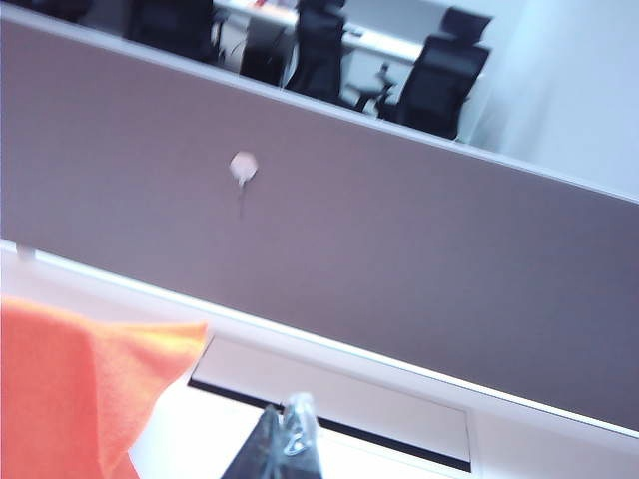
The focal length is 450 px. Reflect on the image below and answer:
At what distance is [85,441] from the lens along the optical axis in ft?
1.155

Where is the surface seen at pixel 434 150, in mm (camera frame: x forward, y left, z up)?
(484, -117, 94)

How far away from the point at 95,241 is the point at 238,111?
11.98 inches

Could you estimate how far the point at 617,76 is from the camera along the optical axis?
1918 mm

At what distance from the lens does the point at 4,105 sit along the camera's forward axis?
553 mm

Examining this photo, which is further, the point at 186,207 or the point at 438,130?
the point at 438,130

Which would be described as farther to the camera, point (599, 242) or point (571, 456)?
point (571, 456)

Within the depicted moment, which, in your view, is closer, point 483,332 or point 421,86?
point 483,332

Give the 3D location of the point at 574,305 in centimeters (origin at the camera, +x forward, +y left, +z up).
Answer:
(55.3, -30.2, -8.2)

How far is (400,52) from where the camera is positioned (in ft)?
8.985

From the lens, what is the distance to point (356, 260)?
57.7 centimetres

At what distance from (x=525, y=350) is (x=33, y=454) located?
552 mm

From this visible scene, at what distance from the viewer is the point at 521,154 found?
2580mm

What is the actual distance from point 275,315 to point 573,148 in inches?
77.79

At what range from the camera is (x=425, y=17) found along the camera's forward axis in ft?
9.414

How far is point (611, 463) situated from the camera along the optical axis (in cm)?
62.0

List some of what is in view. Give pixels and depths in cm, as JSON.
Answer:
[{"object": "partition stand black office chairs", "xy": [439, 74], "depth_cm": 242.0}]

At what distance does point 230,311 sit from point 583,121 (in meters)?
2.040
